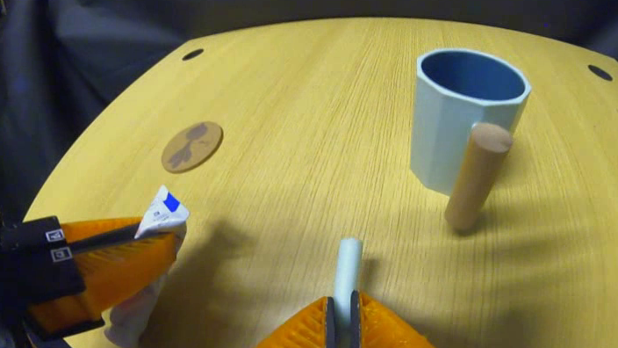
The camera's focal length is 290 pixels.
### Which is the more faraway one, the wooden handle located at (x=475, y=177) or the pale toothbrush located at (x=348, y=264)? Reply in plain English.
Between the wooden handle located at (x=475, y=177) and the pale toothbrush located at (x=348, y=264), the more distant from the lens is the pale toothbrush.

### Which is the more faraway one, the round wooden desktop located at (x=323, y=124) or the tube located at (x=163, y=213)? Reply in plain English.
Between the round wooden desktop located at (x=323, y=124) and the tube located at (x=163, y=213), the more distant from the lens is the round wooden desktop.

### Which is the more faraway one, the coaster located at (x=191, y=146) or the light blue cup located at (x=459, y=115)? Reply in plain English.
Between the coaster located at (x=191, y=146) and the light blue cup located at (x=459, y=115), the more distant from the lens is the coaster.

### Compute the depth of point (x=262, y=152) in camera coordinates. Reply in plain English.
The estimated depth of point (x=262, y=152) from the camera is 28.4 centimeters.

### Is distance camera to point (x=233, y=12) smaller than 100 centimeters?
Yep

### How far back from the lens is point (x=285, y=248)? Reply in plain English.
The depth of point (x=285, y=248) is 20.9 centimeters.

